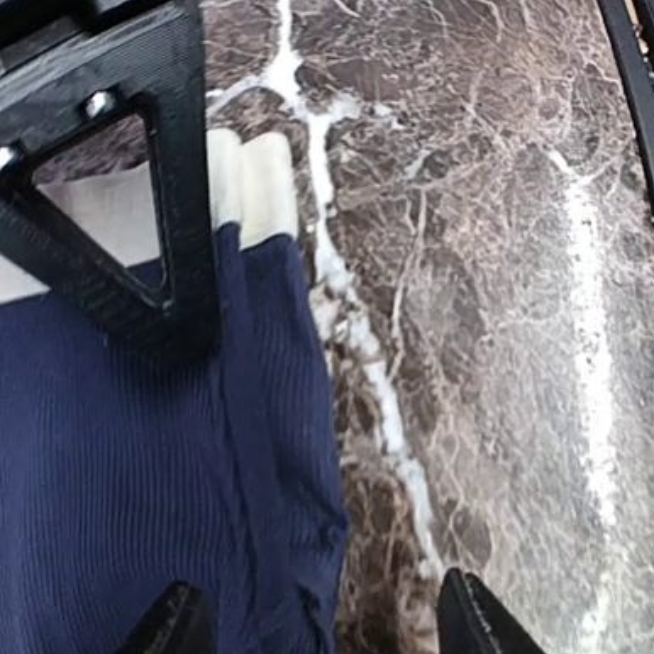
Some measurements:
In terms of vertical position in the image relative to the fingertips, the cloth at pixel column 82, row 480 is further up.
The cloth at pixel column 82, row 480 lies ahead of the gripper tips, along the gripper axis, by 0.06 meters.
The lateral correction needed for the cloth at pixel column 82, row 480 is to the left.
